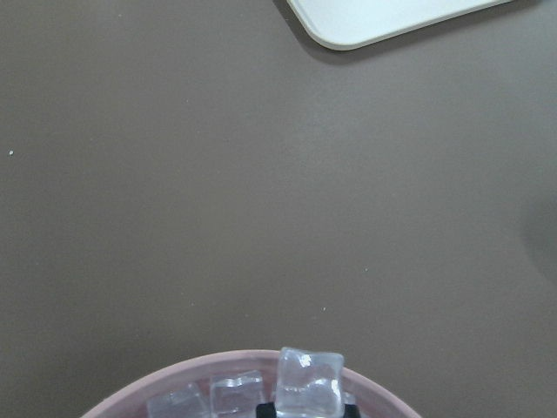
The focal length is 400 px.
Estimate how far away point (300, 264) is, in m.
0.287
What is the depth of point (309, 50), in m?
0.369
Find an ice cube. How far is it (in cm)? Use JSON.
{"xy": [186, 402], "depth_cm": 17.4}
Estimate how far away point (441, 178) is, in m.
0.326
